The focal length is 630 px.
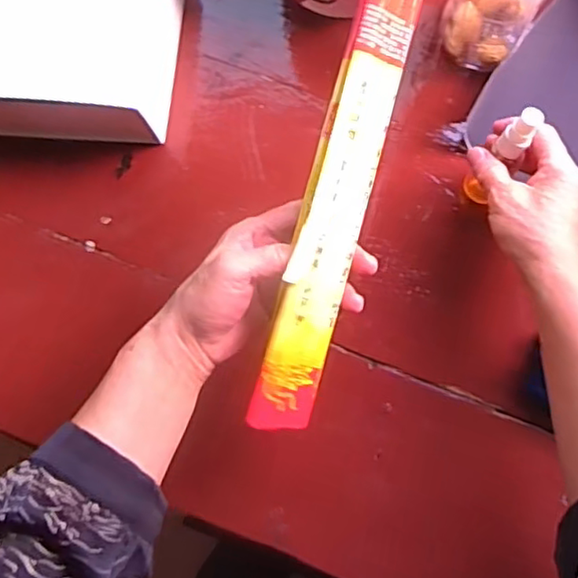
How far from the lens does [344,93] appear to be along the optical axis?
0.356 metres

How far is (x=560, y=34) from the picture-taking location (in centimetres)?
50.9

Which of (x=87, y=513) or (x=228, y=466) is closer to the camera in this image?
(x=87, y=513)

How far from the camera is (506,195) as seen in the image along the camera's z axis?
1.356 feet

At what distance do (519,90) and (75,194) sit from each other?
384mm

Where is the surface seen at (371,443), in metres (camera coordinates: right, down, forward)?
(0.064, 0.116, 0.493)

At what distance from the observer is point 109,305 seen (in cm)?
52.0

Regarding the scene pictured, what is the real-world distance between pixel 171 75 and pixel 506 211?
0.315 metres

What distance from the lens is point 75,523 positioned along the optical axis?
1.176 ft

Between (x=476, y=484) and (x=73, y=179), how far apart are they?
40.5 cm

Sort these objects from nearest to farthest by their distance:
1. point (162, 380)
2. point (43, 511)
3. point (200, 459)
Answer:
1. point (43, 511)
2. point (162, 380)
3. point (200, 459)

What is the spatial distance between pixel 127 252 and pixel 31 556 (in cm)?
23.7

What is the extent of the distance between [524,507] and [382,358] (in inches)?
5.71

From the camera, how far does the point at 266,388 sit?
15.59 inches

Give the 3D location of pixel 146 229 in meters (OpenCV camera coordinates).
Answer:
(-0.117, -0.051, 0.528)

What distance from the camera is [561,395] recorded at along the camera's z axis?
383 mm

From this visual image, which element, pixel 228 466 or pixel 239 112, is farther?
pixel 239 112

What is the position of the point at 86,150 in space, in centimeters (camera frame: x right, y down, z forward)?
(-17.3, -12.0, 54.2)

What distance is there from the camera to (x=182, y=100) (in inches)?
21.54

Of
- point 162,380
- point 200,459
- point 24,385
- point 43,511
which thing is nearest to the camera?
point 43,511

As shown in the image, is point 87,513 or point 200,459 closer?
point 87,513

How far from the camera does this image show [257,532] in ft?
1.569

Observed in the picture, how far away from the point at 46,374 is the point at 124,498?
0.548ft
